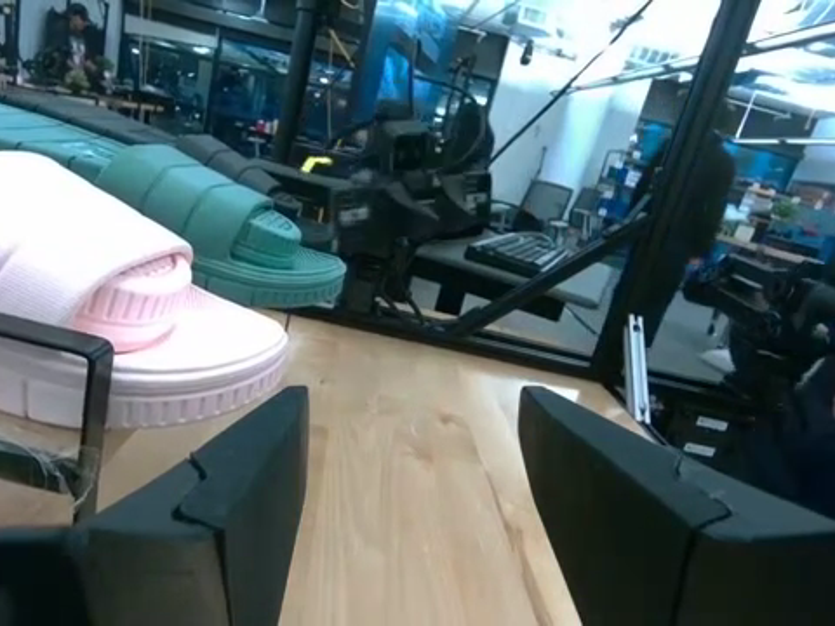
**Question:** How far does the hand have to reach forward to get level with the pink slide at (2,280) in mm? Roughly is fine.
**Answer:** Roughly 49mm.

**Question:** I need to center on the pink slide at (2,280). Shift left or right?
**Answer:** For the pink slide at (2,280), it's left.

